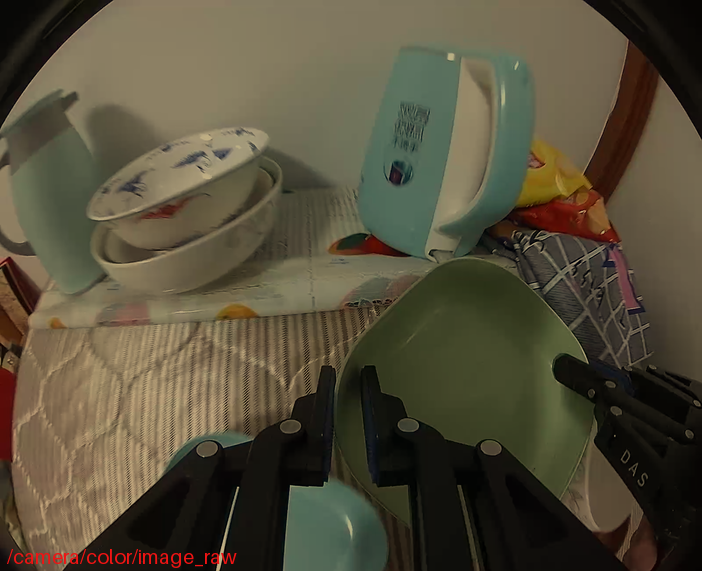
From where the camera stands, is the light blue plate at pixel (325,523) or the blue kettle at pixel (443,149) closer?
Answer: light blue plate
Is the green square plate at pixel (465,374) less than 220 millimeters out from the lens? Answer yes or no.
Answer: yes
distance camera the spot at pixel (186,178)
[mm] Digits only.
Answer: 244
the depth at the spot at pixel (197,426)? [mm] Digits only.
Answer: 165
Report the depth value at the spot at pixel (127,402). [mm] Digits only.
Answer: 163
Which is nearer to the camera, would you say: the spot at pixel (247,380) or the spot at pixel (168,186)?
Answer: spot at pixel (247,380)
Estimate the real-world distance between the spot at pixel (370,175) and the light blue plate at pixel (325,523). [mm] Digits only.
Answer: 278
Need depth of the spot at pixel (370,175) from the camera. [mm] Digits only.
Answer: 237
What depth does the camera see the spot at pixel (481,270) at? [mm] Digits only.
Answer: 152
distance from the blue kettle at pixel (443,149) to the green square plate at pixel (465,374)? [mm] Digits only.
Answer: 161
